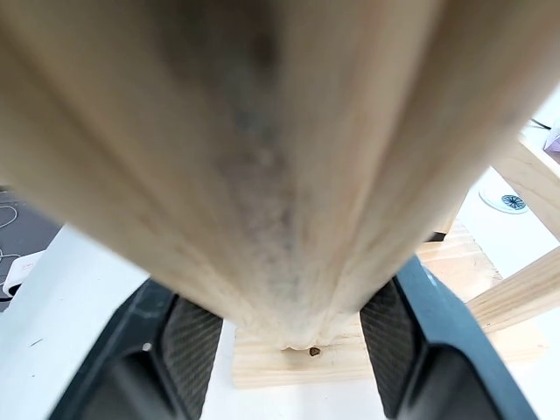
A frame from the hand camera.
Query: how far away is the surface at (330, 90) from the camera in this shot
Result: 0.035 metres
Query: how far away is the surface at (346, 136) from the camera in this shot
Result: 0.039 metres
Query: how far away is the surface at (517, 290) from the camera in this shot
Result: 0.148 metres
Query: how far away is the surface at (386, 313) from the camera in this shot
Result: 0.065 metres
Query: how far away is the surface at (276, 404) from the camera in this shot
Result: 0.173 metres
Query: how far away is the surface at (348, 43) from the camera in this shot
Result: 0.033 metres
